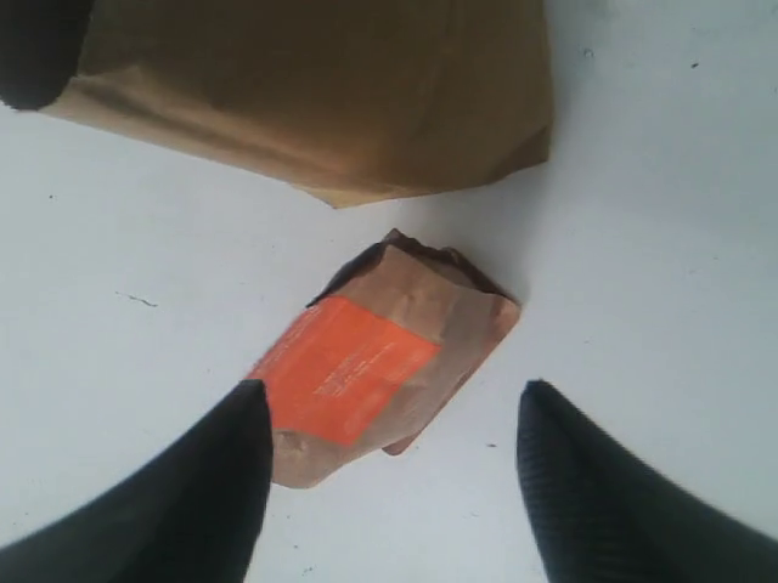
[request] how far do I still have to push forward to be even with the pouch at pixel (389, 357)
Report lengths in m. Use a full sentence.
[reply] The approach depth from the fingertips to the pouch at pixel (389, 357) is about 0.131 meters.
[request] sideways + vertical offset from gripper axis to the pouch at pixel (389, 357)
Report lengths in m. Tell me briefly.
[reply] Move 0.001 meters to the left and 0.059 meters down.
